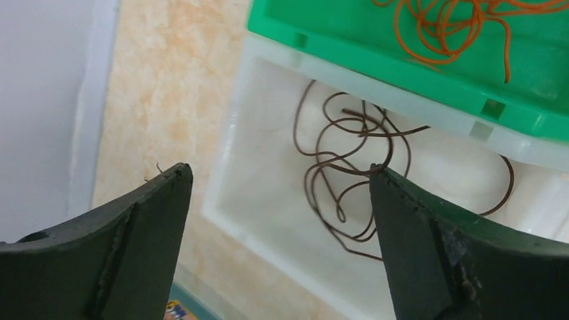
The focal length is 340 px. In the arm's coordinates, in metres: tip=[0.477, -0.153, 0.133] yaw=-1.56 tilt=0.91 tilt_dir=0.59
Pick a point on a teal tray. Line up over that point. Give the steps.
Teal tray: pixel (315, 13)
Spot straight below the gripper: (369, 138)
Gap right in the picture ≈ -0.025 m
Gap up in the picture ≈ 0.081 m
Picture right, in the arm's axes = (cos(yaw), sin(yaw)) = (cos(-1.56), sin(-1.56)) = (0.011, -1.000)
Picture up, in the arm's axes = (-sin(yaw), cos(yaw)) = (1.000, 0.011)
Move = gap right · picture right + gap up · picture up = -0.025 · (0.011, -1.000) + 0.081 · (1.000, 0.011) = (0.081, 0.026) m
Target = tip + move = (0.477, -0.153) + (0.081, 0.026) = (0.558, -0.127) m
Length of the move = √(0.081² + 0.026²) = 0.085 m
Lined up already (within 0.02 m)? 0.085 ≥ 0.02, so no
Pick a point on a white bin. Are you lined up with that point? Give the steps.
White bin: pixel (256, 206)
Spot straight below the gripper: (369, 138)
Gap right in the picture ≈ -0.056 m
Gap up in the picture ≈ -0.043 m
Picture right, in the arm's axes = (cos(yaw), sin(yaw)) = (cos(-1.56), sin(-1.56)) = (0.011, -1.000)
Picture up, in the arm's axes = (-sin(yaw), cos(yaw)) = (1.000, 0.011)
Move = gap right · picture right + gap up · picture up = -0.056 · (0.011, -1.000) + (-0.043) · (1.000, 0.011) = (-0.044, 0.056) m
Target = tip + move = (0.477, -0.153) + (-0.044, 0.056) = (0.433, -0.097) m
Length of the move = √((-0.044)² + 0.056²) = 0.071 m
Lined up (within 0.02 m)? 0.071 ≥ 0.02, so no
